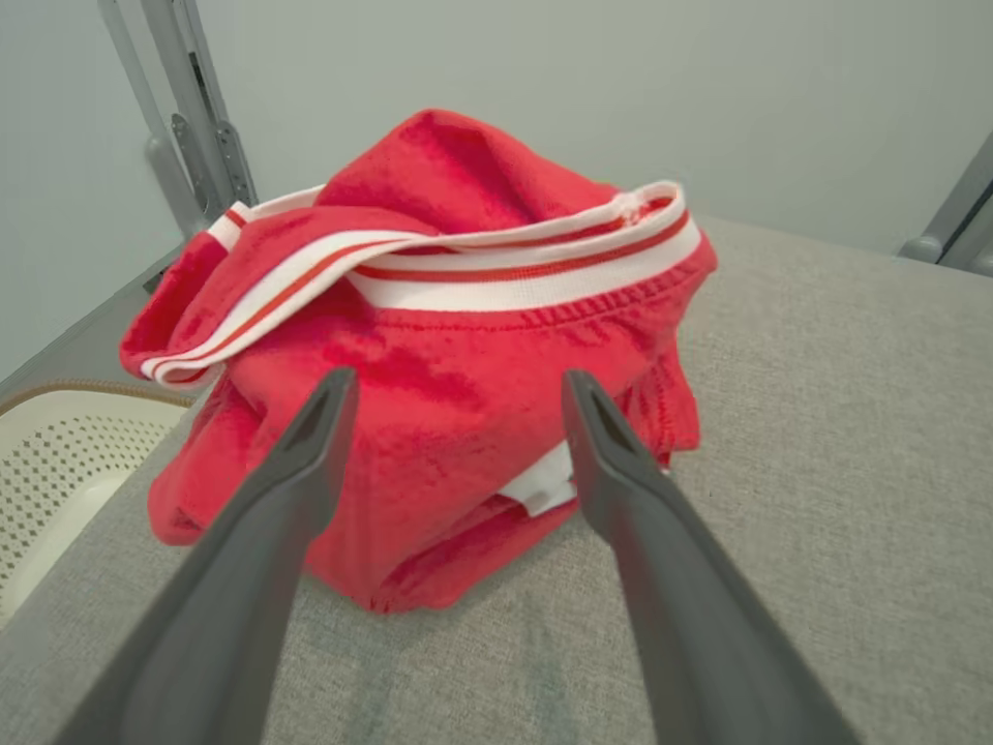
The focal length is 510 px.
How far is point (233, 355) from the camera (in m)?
0.146
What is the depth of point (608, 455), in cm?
8.0
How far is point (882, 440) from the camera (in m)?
0.205
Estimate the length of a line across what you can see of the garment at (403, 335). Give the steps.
True size ≈ 13.7 cm
Edge pixels: (322, 188), (523, 551)
Apparent size = √((523 − 322)² + (551 − 188)²) = 415 px
